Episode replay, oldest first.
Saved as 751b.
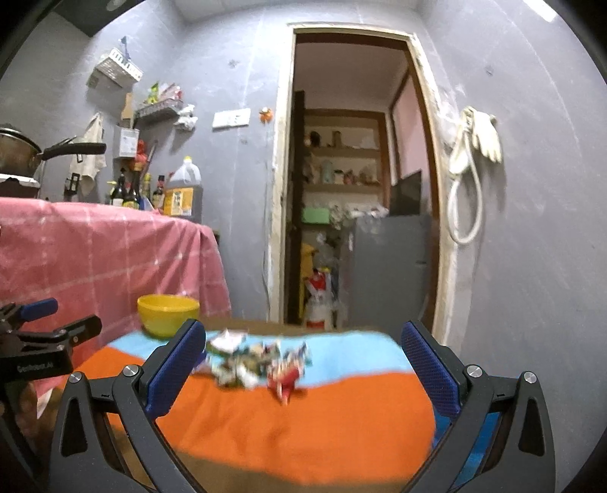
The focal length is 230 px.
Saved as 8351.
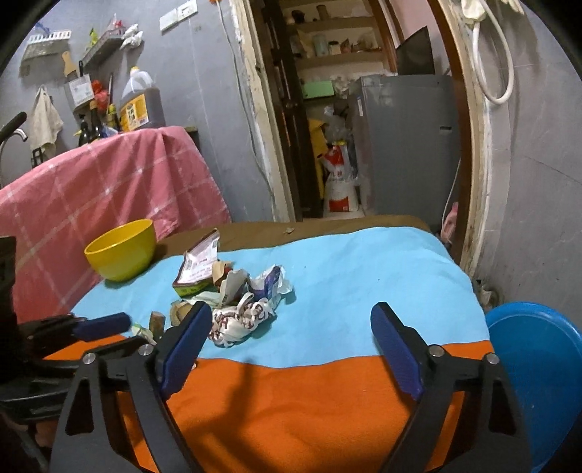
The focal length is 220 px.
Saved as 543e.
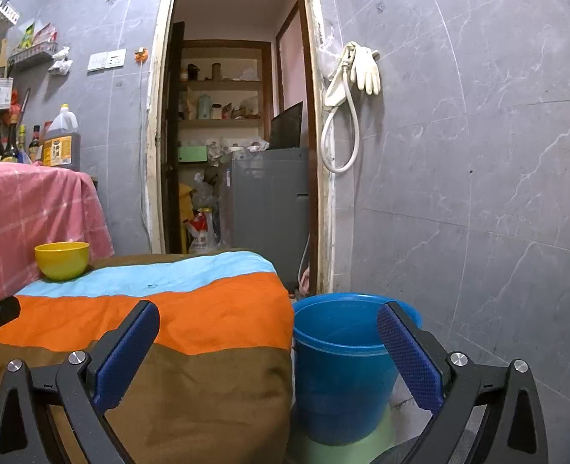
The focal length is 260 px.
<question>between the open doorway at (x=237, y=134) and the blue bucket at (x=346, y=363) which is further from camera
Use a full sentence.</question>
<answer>Of the open doorway at (x=237, y=134) and the blue bucket at (x=346, y=363), the camera is farther from the open doorway.</answer>
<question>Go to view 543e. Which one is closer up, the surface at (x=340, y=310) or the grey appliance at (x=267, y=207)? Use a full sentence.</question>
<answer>Of the two, the surface at (x=340, y=310) and the grey appliance at (x=267, y=207), the one nearest the camera is the surface at (x=340, y=310).</answer>
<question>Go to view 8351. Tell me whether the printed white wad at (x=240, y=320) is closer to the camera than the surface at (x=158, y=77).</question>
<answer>Yes</answer>
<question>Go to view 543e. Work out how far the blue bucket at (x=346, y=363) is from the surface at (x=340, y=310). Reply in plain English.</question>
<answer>Straight-line distance, the blue bucket at (x=346, y=363) to the surface at (x=340, y=310): 0.24m.</answer>
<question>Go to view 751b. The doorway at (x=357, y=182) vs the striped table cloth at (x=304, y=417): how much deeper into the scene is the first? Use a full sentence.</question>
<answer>Behind the striped table cloth at (x=304, y=417), at a greater camera distance, sits the doorway at (x=357, y=182), by 1.91m.</answer>
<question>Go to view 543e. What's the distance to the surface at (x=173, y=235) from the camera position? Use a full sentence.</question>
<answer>Along the camera's viewing axis, the surface at (x=173, y=235) is 1.68m out.</answer>
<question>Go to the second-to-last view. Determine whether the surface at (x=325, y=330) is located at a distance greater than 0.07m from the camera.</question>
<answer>Yes</answer>
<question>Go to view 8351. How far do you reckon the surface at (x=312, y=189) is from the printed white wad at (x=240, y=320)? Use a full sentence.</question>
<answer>A straight line from the surface at (x=312, y=189) to the printed white wad at (x=240, y=320) would be 1.42m long.</answer>
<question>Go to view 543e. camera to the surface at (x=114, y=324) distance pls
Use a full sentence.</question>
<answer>Along the camera's viewing axis, the surface at (x=114, y=324) is 0.25m out.</answer>
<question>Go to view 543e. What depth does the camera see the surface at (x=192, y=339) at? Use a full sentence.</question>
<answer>The distance from the camera to the surface at (x=192, y=339) is 0.27m.</answer>
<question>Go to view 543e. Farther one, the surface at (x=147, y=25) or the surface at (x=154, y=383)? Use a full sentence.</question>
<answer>Of the surface at (x=147, y=25) and the surface at (x=154, y=383), the one farther from the camera is the surface at (x=147, y=25).</answer>
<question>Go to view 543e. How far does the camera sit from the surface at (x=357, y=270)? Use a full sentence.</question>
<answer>The z-distance from the camera to the surface at (x=357, y=270) is 1.12m.</answer>
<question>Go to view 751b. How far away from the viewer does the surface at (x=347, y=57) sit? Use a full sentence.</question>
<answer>The scene depth at the surface at (x=347, y=57) is 1.37m.</answer>
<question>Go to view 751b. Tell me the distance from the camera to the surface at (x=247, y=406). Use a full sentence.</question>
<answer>The surface at (x=247, y=406) sits 0.21m from the camera.</answer>
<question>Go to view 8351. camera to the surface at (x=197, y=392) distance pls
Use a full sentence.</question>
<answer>The surface at (x=197, y=392) has a depth from the camera of 0.12m.</answer>
